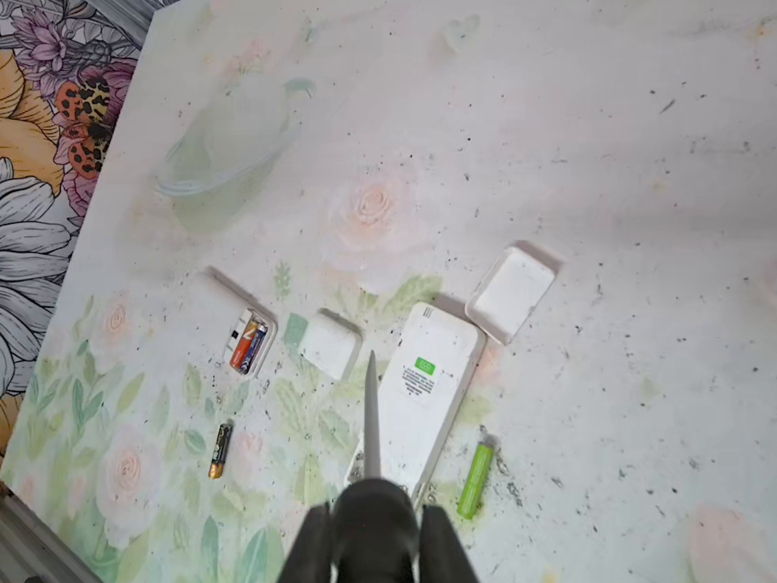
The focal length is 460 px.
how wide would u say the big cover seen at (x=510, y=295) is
Approx. 3.8 cm
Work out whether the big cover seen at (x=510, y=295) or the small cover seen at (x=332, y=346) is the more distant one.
The small cover
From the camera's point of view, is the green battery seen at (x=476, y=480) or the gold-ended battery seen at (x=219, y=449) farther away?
The gold-ended battery
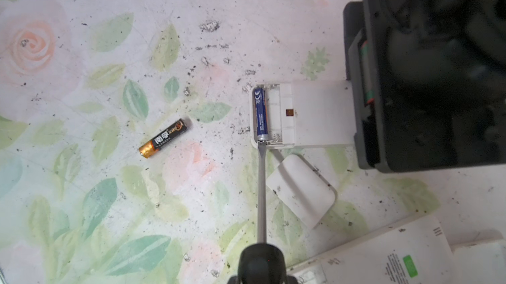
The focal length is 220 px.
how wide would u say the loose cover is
Approx. 3.9 cm
